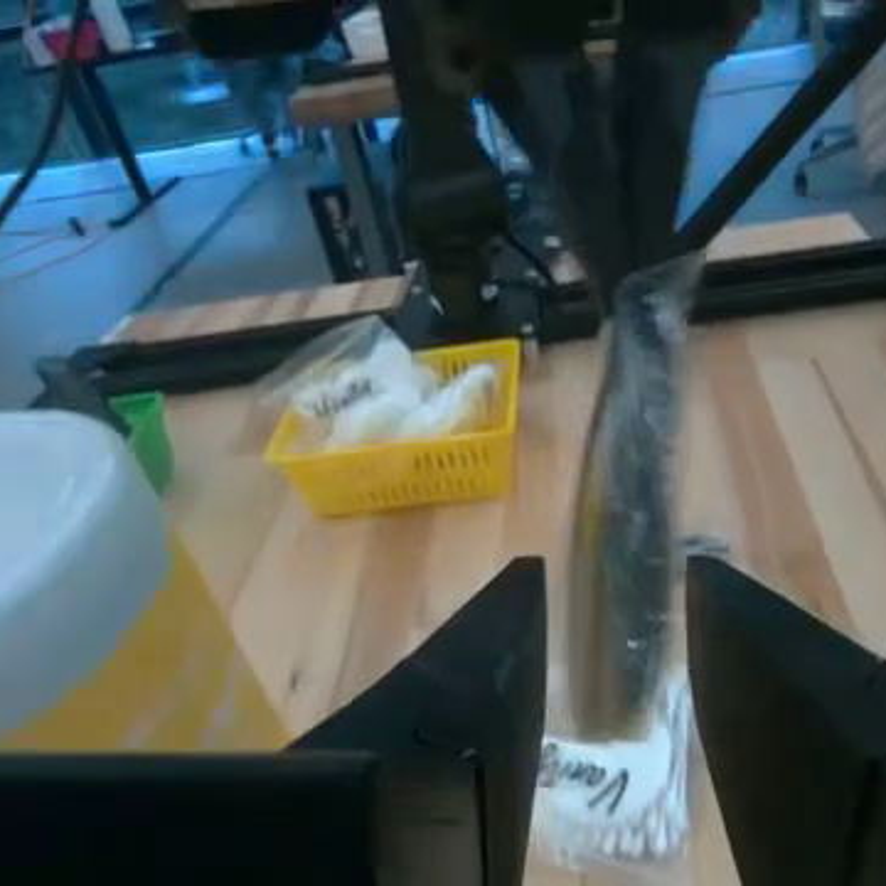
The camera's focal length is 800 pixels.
How far off is the bag at pixel (628,493) from the hand's fingertips (millimeters)? Just the number. -> 29
